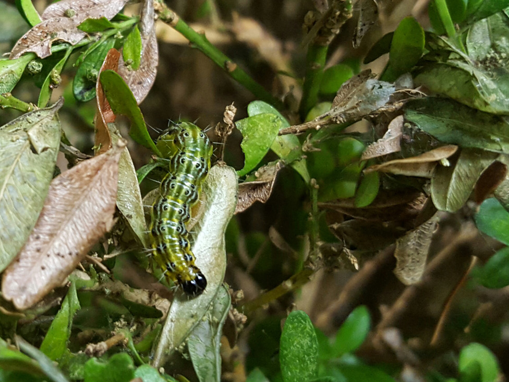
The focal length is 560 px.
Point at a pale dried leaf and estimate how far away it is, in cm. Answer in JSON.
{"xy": [205, 260], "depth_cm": 8.0}
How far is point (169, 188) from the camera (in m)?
0.090
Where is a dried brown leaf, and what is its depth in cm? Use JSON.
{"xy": [64, 228], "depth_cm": 6.7}
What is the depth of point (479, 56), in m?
0.084
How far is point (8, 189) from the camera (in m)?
0.066
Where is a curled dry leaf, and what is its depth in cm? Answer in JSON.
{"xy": [4, 190], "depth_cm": 6.6}
